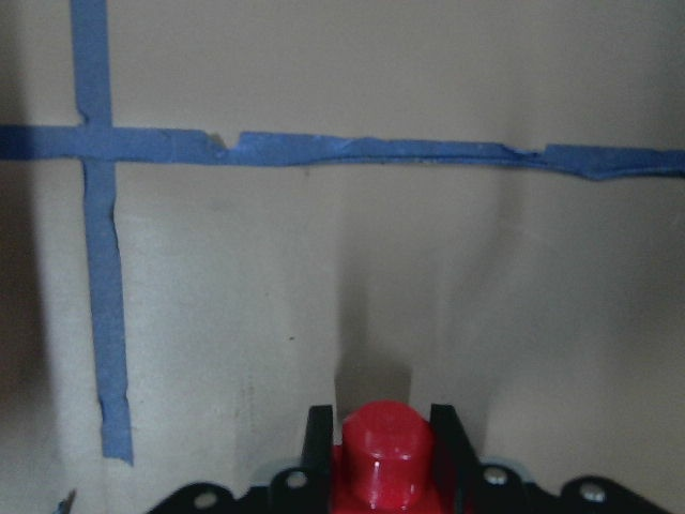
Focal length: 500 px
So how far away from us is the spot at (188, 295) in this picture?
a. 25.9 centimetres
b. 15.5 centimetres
b
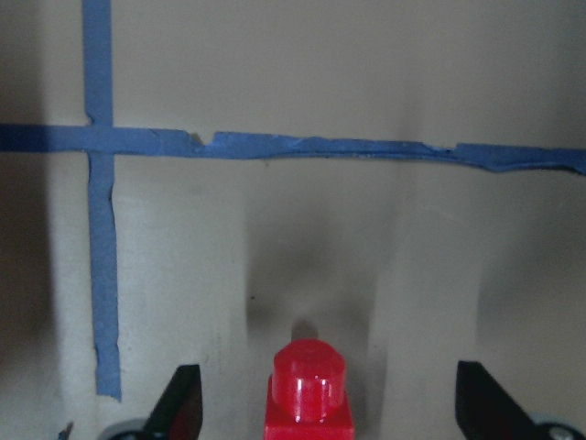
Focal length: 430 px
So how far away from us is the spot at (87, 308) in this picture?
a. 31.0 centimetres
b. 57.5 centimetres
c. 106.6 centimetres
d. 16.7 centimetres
d
